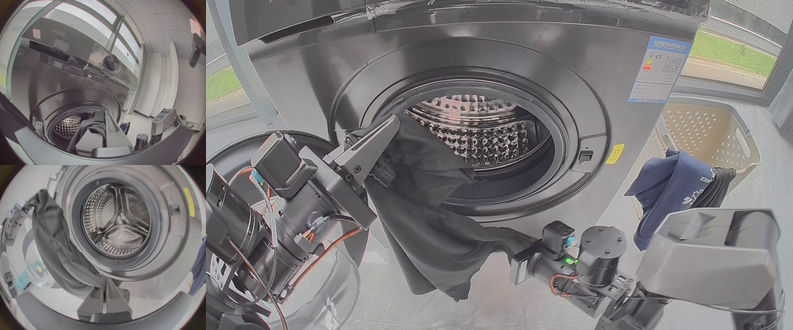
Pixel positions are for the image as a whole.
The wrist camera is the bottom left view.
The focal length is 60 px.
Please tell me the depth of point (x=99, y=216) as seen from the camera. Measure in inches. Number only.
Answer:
17.6
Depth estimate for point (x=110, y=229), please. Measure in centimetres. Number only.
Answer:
45.4
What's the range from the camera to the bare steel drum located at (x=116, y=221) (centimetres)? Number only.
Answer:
37.9
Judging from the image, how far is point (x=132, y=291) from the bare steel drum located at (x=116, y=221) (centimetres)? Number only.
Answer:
46.5
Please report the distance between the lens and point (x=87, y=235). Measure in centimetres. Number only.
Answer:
31.1
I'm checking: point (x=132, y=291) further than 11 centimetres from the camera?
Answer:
yes
